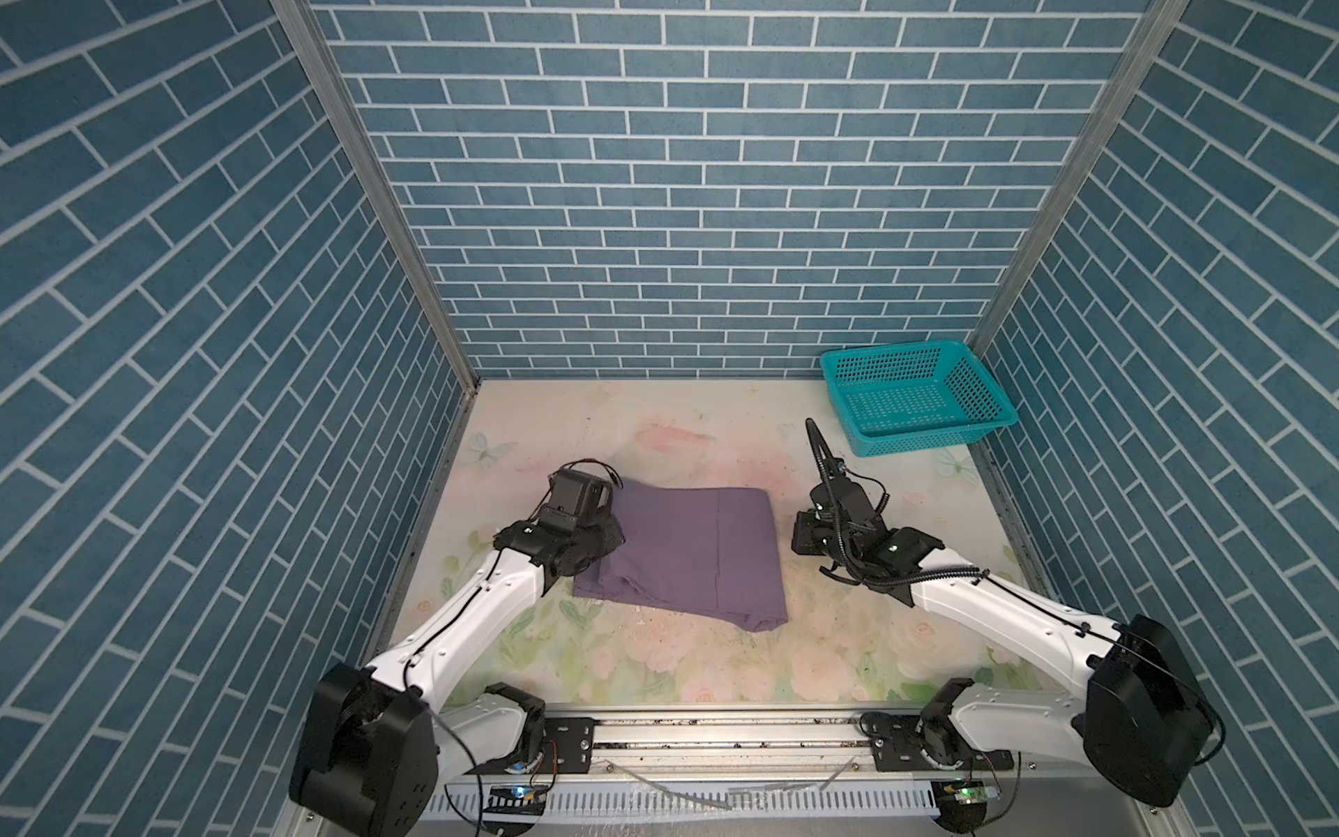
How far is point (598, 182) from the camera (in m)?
0.91
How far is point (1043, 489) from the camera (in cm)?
98.9
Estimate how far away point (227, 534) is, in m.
0.61
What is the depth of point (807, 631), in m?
0.86
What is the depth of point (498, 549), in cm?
57.3
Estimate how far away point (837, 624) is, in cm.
87.2
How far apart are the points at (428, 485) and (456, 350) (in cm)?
30.9
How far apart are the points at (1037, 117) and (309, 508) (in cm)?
127.6
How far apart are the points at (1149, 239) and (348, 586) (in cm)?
133.8
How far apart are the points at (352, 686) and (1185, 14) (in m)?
1.26
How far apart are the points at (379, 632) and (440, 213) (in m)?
0.76
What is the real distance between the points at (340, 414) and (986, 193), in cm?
116.5
